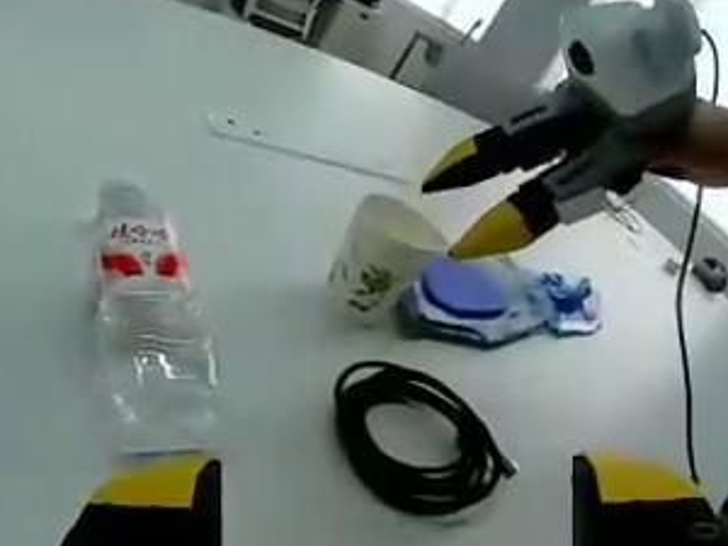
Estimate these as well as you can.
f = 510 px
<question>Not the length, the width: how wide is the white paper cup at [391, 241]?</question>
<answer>It's about 2.2 inches across.</answer>
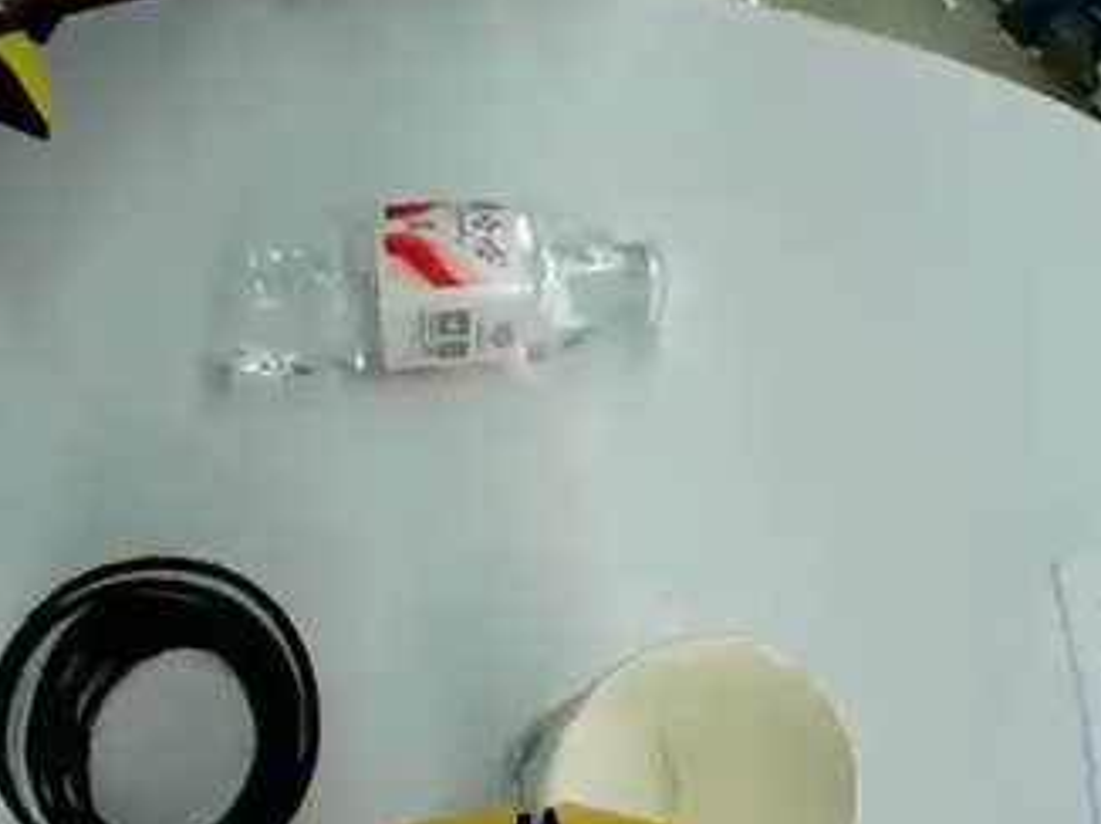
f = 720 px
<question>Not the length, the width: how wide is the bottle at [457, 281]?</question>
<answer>It's about 2.3 inches across.</answer>
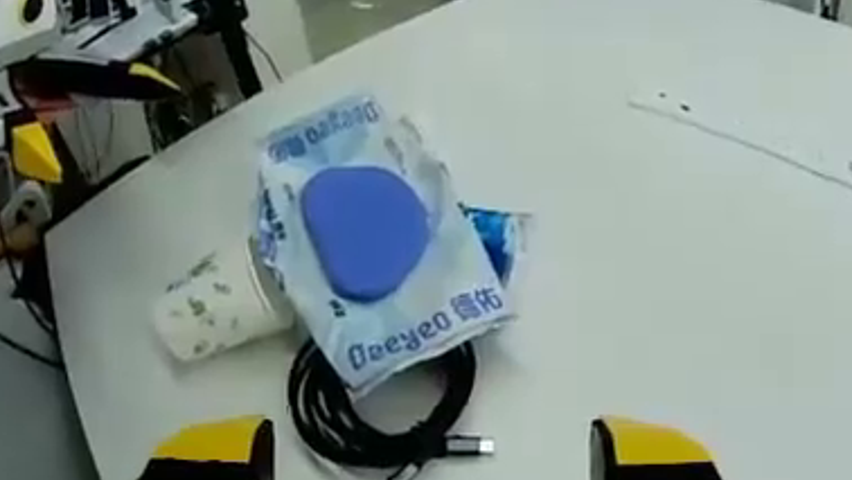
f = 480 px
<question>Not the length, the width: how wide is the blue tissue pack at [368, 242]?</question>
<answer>It's about 4.9 inches across.</answer>
